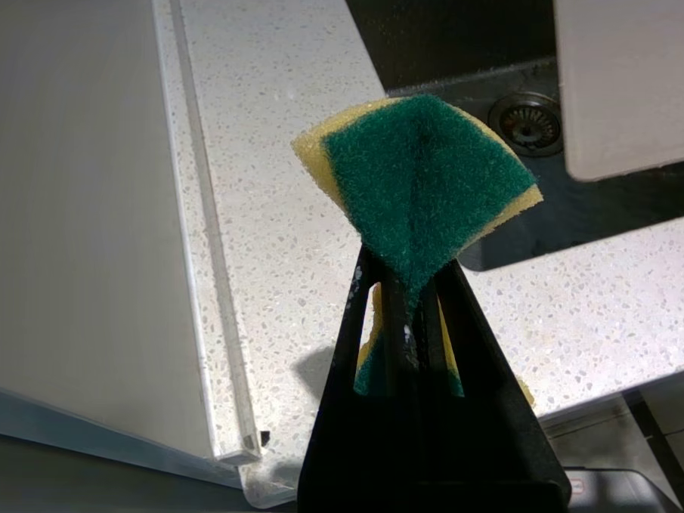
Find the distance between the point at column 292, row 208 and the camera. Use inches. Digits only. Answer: 14.3
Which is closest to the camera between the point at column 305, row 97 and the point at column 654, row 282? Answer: point at column 654, row 282
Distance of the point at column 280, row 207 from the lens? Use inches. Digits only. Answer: 14.3
